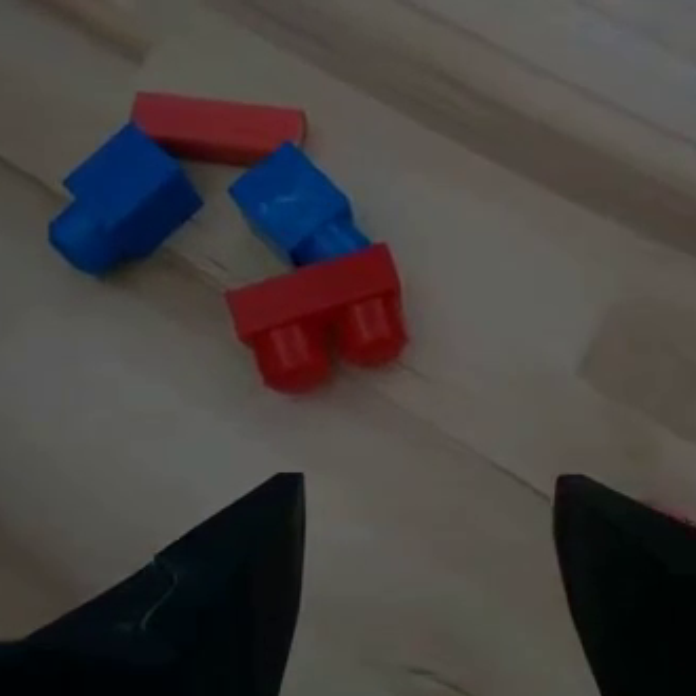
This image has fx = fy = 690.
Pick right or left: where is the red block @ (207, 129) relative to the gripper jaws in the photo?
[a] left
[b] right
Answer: [a]
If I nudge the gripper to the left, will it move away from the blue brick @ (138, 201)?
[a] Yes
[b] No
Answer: [b]
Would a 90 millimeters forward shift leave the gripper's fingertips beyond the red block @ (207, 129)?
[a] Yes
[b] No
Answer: [b]
